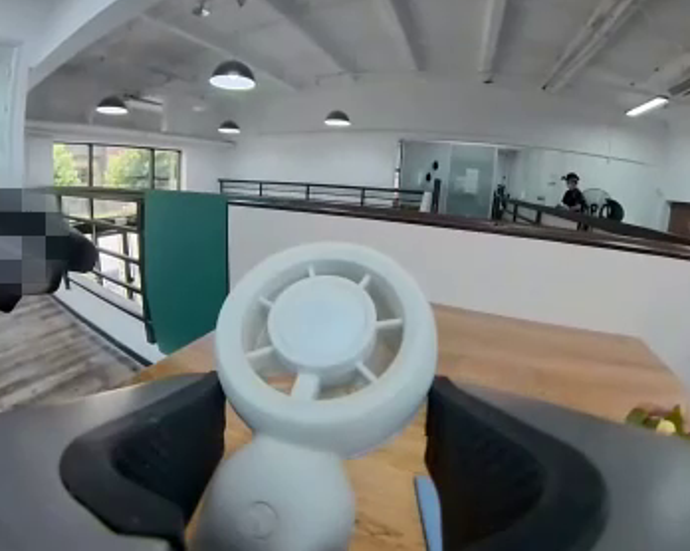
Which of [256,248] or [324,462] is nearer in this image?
[324,462]

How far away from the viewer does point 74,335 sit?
1.636 meters

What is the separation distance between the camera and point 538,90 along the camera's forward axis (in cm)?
479.3

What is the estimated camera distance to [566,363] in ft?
1.835

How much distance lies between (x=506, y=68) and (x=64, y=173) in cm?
901.4

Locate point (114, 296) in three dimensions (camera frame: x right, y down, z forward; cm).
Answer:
(-169.1, 20.2, 188.8)

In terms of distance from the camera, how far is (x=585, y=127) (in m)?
4.650

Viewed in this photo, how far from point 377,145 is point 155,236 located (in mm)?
5675

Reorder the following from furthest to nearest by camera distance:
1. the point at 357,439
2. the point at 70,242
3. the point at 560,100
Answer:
the point at 560,100 > the point at 70,242 > the point at 357,439

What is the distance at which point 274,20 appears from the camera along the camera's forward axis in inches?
137.54

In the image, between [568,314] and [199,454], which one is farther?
[568,314]

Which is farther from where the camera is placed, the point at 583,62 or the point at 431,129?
the point at 431,129

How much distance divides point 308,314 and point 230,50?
5.898 metres

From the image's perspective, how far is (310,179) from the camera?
21.568ft

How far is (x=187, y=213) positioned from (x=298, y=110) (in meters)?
6.215

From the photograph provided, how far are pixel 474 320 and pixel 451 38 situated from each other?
5406 millimetres

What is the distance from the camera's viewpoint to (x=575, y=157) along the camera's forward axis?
16.119ft

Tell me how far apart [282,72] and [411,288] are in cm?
682.8

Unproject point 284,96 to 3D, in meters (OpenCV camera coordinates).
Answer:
(-1.429, -4.216, 6.200)

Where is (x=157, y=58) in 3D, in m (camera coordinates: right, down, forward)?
(-3.558, -3.988, 4.145)

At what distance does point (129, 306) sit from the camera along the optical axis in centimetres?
177.4

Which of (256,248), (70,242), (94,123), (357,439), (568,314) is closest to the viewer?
(357,439)

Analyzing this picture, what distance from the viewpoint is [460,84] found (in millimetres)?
5308
